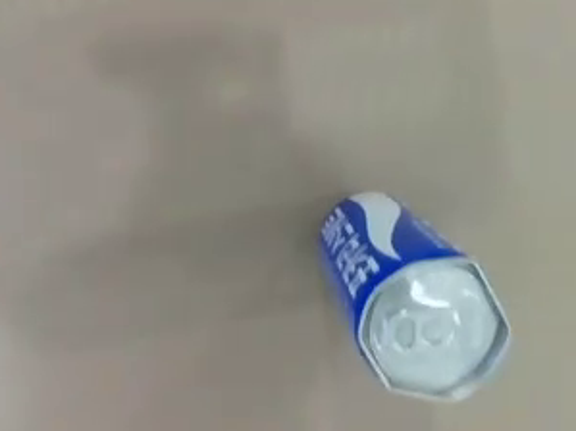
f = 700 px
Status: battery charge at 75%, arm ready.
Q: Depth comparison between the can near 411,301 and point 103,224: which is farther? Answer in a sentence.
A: Point 103,224 is farther.
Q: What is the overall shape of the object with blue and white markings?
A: It is roughly cylindrical.
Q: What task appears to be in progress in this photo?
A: The camera appears to be approaching a drink can, possibly in order to pick it up.
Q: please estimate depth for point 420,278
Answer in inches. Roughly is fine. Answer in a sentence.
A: It's 9 inches away.
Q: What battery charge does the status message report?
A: The status message reports a battery charge of 75%.
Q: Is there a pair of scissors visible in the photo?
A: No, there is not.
